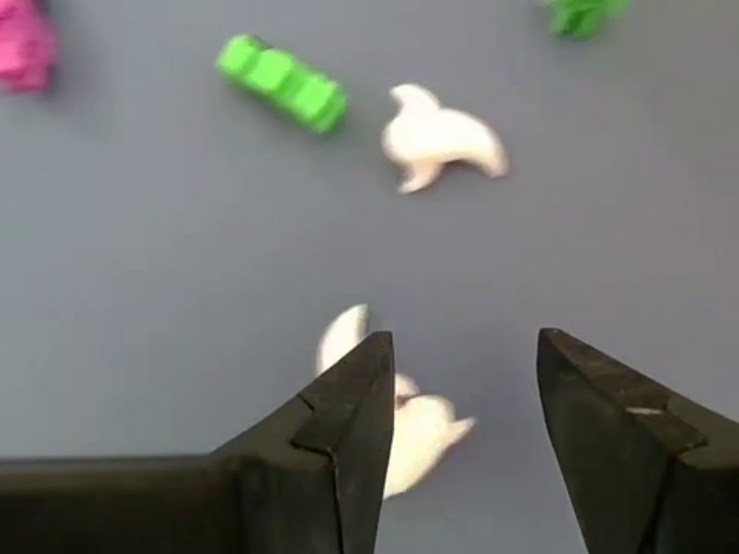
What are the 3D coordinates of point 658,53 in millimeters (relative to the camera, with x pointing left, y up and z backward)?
(-82, 64, -135)

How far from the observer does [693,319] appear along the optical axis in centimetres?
12.9

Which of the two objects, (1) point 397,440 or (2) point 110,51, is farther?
(2) point 110,51

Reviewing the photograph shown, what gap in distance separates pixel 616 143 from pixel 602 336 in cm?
5.4

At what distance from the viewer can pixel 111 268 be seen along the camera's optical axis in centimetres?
14.2

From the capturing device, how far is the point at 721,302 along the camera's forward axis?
0.128 metres

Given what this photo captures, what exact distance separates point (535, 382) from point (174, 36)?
13.8 cm

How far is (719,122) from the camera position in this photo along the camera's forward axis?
0.434ft

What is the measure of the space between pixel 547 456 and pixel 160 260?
0.380ft

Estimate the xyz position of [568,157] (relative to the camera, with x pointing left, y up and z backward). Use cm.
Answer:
(-5.5, 3.3, -13.5)

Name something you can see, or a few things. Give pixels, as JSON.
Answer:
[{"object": "white ghost", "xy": [402, 416]}]

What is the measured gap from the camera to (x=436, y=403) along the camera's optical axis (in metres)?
0.128

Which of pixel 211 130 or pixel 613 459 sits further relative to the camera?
pixel 211 130

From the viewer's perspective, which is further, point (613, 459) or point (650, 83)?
point (650, 83)

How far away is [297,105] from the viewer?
0.127m

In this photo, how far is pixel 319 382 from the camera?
0.081 meters

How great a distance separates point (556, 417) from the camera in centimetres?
9.2

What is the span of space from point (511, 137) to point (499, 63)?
22mm
